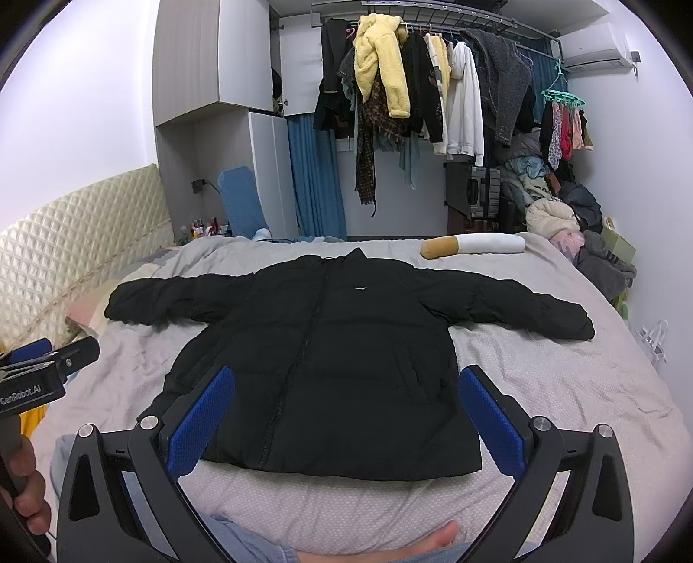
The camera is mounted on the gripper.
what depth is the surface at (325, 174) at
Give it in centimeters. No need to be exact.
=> 219 centimeters
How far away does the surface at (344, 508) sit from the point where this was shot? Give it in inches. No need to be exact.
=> 11 inches
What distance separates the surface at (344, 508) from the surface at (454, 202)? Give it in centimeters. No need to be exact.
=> 229 centimeters
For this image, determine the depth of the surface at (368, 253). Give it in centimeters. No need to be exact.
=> 99 centimeters
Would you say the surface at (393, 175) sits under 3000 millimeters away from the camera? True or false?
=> true
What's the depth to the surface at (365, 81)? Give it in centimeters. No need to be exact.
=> 107 centimeters
